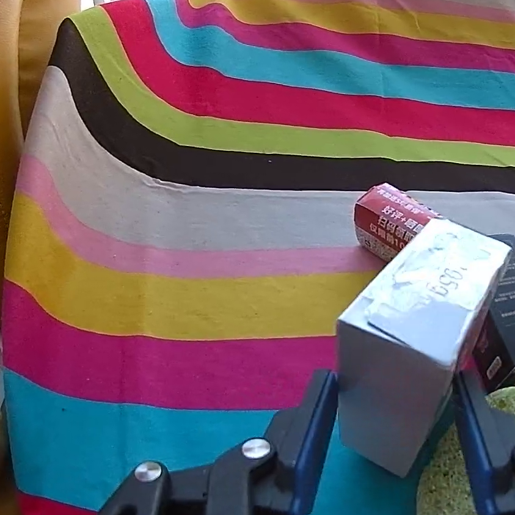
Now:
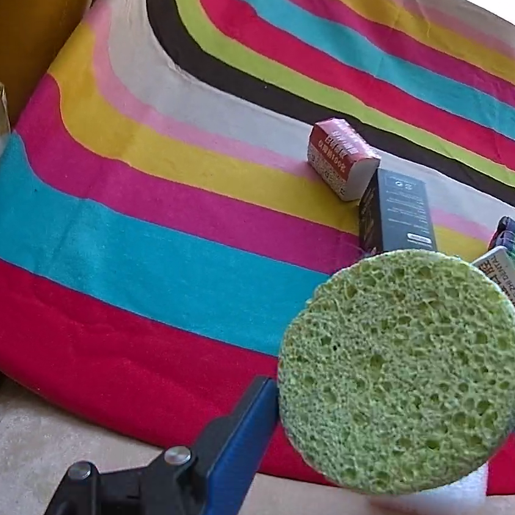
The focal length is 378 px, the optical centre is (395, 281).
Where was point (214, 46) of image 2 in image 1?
[190, 135]
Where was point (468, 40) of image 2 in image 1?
[462, 18]
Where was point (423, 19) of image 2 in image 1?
[406, 12]
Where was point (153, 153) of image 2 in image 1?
[174, 309]
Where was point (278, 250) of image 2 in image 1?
hidden
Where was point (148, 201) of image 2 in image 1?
[196, 380]
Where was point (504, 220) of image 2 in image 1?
out of view
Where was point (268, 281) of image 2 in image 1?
hidden
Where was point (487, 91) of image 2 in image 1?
[505, 69]
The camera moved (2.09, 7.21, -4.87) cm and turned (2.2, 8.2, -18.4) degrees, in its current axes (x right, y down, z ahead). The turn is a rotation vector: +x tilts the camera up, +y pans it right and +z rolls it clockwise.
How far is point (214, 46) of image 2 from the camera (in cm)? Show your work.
Same point in image 1: (190, 135)
Lens distortion: too large to triangulate
Estimated depth ≈ 30.1 cm
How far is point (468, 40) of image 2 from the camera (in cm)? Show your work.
Same point in image 1: (462, 18)
Lens distortion: too large to triangulate
Estimated depth ≈ 47.7 cm
